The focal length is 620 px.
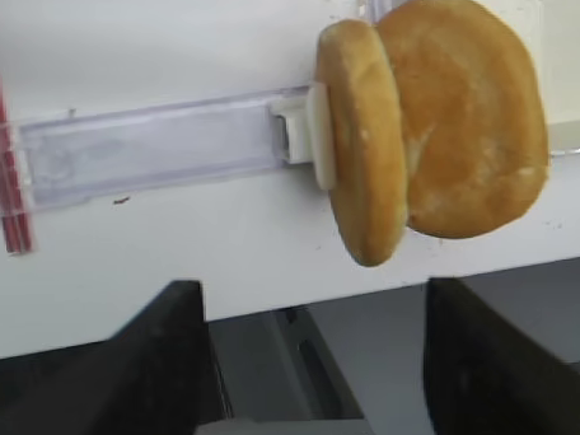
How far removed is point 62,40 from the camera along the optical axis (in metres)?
0.259

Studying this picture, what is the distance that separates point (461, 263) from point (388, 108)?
0.145 meters

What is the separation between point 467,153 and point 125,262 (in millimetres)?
159

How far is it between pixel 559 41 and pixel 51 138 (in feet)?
0.763

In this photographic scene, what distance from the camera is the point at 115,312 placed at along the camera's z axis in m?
0.292

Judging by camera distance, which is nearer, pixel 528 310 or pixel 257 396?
pixel 528 310

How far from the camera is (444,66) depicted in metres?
0.216

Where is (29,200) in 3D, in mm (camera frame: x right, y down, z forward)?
(-111, -8, 273)

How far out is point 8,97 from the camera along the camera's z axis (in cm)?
26.2

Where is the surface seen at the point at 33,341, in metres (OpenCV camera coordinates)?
(-0.115, 0.055, 0.290)

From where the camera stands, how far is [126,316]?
29.3 cm

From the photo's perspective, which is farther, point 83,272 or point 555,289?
point 555,289

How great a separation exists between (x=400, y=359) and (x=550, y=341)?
0.136 metres

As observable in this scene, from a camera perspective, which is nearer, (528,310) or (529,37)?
(529,37)

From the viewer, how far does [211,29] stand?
26.5cm

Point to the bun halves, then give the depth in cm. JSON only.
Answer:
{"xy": [438, 121], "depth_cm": 22.6}

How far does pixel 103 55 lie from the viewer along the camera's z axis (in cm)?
26.2

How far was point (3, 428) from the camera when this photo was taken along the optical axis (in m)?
0.072
